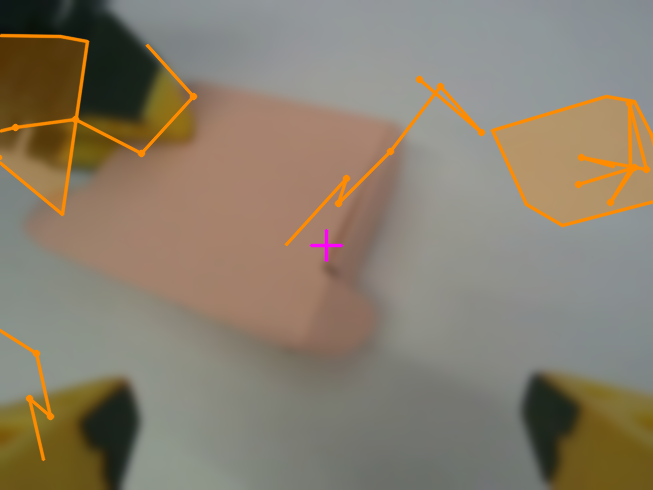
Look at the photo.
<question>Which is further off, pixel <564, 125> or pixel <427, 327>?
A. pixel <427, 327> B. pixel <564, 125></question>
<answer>B.</answer>
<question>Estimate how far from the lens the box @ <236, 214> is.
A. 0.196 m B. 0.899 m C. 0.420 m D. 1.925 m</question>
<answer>A.</answer>
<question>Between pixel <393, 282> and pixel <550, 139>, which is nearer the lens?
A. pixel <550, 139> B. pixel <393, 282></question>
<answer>B.</answer>
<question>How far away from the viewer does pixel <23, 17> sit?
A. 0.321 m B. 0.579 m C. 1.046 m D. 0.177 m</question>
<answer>D.</answer>
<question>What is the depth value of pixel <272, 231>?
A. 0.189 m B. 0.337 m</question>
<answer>A.</answer>
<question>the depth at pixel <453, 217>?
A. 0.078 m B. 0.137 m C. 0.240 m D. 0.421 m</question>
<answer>C.</answer>
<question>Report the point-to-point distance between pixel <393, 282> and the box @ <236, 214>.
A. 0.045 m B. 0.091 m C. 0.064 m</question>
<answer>B.</answer>
